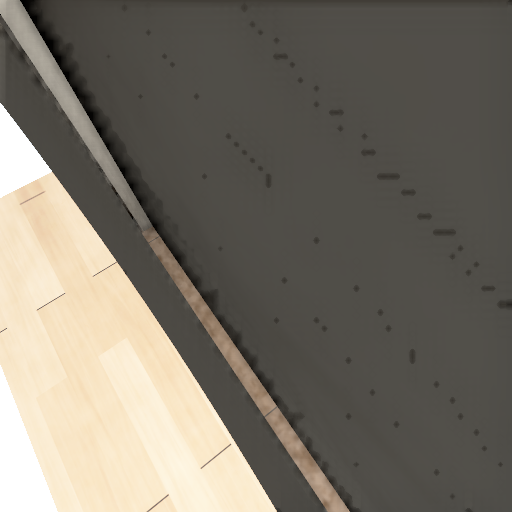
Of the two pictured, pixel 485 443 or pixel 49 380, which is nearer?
pixel 485 443

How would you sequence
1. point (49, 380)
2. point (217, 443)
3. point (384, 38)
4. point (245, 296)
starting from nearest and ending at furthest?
point (384, 38) < point (245, 296) < point (217, 443) < point (49, 380)

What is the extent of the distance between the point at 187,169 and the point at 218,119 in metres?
0.124

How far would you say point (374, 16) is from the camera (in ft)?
0.213

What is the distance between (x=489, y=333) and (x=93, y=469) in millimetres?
1481

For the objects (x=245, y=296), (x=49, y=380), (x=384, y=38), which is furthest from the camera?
(x=49, y=380)

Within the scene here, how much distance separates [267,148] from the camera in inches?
5.31

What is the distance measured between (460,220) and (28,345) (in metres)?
1.680

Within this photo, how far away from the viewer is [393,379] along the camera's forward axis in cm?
16.0

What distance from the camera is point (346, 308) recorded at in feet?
0.522

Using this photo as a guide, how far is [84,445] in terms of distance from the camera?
123.8 cm

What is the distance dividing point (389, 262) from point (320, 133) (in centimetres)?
4.5

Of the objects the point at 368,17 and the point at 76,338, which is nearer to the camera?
the point at 368,17

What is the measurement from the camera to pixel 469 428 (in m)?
0.125

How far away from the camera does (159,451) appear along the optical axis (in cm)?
122.6

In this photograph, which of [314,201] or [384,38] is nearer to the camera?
[384,38]

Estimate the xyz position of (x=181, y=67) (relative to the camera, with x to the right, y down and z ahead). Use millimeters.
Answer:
(-36, -90, 163)

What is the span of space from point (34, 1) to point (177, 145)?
486 mm

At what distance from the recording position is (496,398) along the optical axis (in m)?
0.101

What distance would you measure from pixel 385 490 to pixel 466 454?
0.857 ft

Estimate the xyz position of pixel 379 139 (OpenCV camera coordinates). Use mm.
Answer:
(30, -28, 82)

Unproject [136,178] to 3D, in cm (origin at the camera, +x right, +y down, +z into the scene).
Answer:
(-27.9, -18.1, 79.6)

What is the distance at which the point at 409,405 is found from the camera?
6.35 inches
